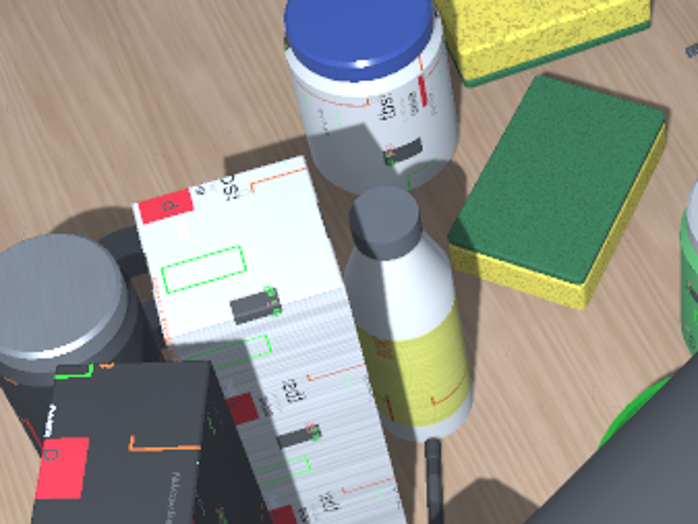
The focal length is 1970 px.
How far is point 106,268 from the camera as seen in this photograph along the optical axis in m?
0.87

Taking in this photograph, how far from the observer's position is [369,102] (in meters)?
0.97

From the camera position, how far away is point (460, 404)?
3.079ft

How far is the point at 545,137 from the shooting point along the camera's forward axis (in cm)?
100.7

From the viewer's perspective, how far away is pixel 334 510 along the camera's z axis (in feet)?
2.86

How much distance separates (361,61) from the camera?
950 millimetres

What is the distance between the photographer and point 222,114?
3.557 feet

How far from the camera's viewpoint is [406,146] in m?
1.00
